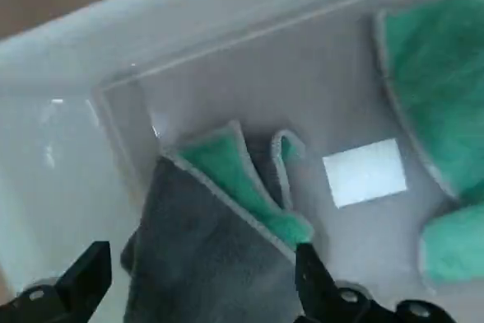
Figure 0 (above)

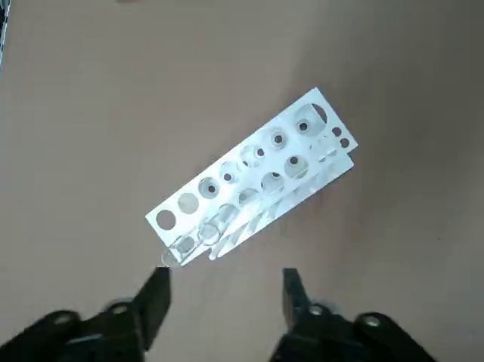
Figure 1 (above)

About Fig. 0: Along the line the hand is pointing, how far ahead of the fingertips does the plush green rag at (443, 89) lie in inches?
~1.7 inches
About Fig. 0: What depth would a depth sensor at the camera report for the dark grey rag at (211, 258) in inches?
~6.6 inches
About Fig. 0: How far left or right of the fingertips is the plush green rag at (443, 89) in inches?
right by 5.4 inches
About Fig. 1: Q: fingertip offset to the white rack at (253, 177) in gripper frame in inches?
right by 0.6 inches, up by 1.6 inches, forward by 5.7 inches
